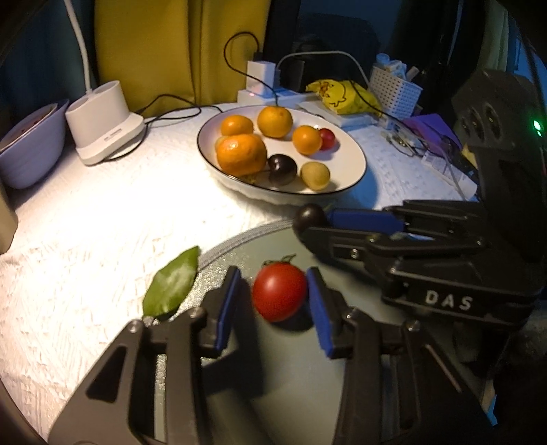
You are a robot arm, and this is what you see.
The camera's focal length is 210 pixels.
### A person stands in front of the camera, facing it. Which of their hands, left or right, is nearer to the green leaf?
right

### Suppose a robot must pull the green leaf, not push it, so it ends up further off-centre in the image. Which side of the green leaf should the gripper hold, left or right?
left

